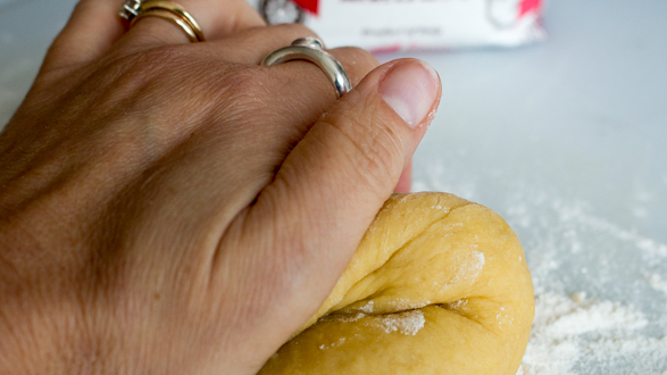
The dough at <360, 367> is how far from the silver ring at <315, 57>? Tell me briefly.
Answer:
About 3.6 in.
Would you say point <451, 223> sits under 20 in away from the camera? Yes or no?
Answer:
Yes
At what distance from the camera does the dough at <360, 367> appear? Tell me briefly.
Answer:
9.3 in.
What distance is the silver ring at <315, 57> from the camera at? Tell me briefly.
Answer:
Maybe 10.6 in.
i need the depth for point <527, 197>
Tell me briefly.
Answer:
Maybe 14.0 in.
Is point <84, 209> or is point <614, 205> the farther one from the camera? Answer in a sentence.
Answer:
Point <614, 205> is the farther one.
